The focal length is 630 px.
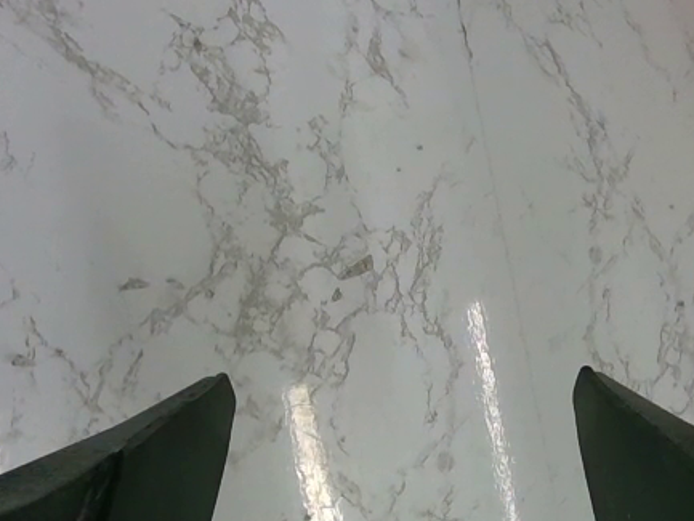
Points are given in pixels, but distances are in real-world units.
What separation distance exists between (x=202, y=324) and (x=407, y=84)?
20.3 cm

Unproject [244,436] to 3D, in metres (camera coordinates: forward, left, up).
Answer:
(0.345, 0.056, -0.097)

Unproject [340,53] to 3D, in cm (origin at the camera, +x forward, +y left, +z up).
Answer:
(40.2, 0.3, 12.8)

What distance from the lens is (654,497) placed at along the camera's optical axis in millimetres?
94

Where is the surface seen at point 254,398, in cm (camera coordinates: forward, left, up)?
(35.0, 5.1, -7.7)

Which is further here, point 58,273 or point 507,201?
point 507,201

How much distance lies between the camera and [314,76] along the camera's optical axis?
394 millimetres

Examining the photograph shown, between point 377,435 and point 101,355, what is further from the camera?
point 377,435

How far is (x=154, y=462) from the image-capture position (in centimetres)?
10.5

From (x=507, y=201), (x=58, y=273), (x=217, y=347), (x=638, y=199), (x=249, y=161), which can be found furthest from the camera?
(x=638, y=199)

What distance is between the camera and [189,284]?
0.35m

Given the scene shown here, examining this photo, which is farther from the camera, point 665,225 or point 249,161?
point 665,225

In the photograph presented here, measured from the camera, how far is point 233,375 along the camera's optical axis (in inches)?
13.69

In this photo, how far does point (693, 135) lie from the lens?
0.52 metres

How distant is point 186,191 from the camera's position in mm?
354

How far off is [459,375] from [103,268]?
219 millimetres

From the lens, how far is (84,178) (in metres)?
0.34

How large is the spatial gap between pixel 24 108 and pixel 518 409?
336 millimetres

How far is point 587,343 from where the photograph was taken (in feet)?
1.45

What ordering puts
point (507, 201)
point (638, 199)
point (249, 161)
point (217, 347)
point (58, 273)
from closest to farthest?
point (58, 273) → point (217, 347) → point (249, 161) → point (507, 201) → point (638, 199)

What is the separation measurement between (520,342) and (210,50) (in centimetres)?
26.6

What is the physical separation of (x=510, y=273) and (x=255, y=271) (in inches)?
6.92

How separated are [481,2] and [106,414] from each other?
1.184ft
